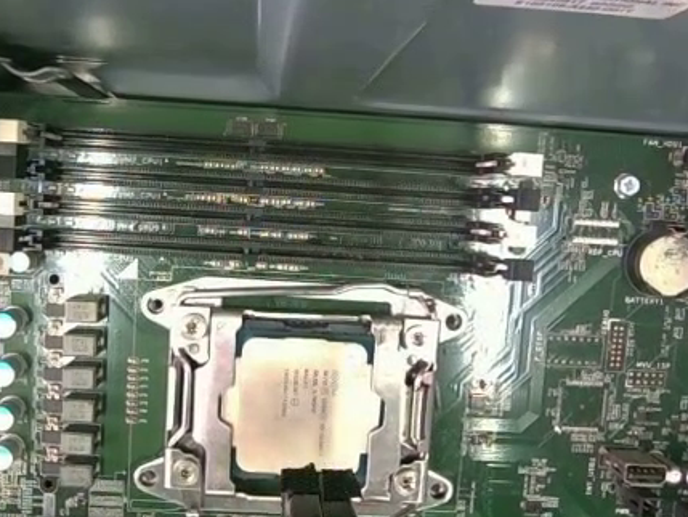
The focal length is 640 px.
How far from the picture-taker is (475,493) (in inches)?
8.49

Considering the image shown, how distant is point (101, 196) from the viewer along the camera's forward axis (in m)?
0.189

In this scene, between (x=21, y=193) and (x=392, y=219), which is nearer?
(x=21, y=193)

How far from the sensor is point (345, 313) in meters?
0.201

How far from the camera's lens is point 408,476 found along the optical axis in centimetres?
20.6

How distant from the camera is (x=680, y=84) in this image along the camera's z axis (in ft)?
0.483

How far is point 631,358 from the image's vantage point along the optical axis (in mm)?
218

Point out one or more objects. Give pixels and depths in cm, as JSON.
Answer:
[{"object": "cpu", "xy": [305, 397], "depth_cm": 19.6}, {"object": "motherboard socket", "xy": [188, 405], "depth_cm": 19.5}]

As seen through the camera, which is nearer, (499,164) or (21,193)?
(21,193)

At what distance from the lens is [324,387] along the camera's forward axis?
0.197m

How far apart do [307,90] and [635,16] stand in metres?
0.091

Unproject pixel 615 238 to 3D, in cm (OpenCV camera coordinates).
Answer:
(8.7, -0.7, 21.4)

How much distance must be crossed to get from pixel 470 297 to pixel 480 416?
40 millimetres

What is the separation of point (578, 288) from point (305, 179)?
9.5 centimetres

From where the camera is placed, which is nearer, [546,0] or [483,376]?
[546,0]

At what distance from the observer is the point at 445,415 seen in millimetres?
212

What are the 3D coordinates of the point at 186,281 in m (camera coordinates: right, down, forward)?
(-0.049, 0.007, 0.196)

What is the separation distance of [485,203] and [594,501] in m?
0.108
